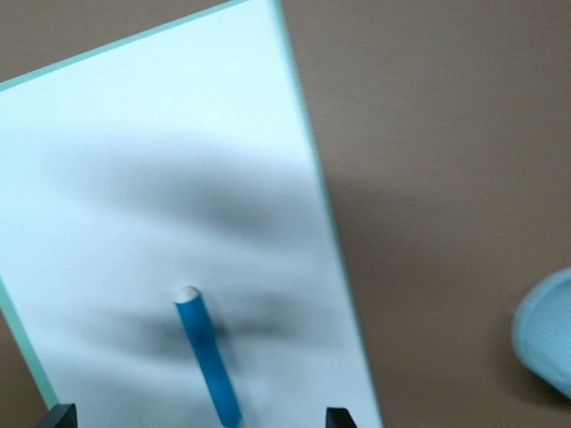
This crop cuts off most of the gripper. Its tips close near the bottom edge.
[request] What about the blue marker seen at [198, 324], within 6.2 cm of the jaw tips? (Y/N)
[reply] N
